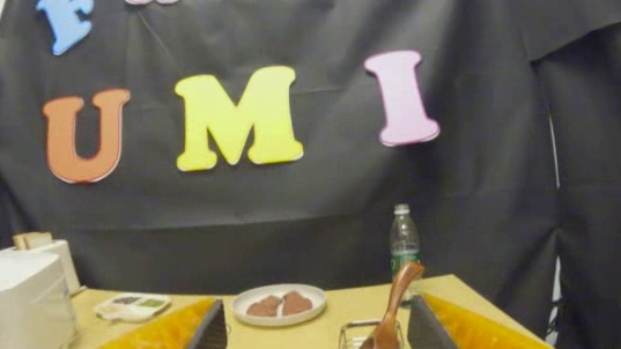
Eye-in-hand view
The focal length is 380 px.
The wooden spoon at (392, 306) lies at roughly 46.8 cm from the camera.
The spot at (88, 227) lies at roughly 93.5 cm from the camera.
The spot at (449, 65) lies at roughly 98.2 cm from the camera.
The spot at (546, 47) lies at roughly 87.5 cm from the camera.
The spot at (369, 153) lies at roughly 98.5 cm from the camera.
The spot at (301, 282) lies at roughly 99.1 cm from the camera.
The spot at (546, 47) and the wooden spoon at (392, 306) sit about 94.1 cm from each other.
